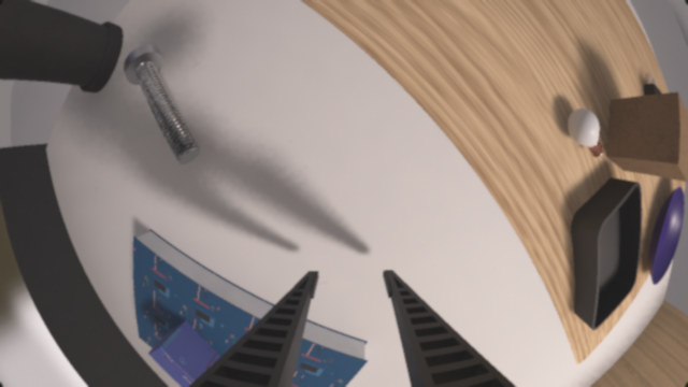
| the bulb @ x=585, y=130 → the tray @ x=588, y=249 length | 4.2 inches. |
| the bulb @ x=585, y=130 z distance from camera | 4.8 inches. |
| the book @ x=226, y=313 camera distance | 6.6 inches. |
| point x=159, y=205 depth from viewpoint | 7.2 inches. |
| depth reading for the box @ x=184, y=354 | 5.7 inches. |
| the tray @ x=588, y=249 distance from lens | 5.4 inches. |
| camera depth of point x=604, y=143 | 5.6 inches. |
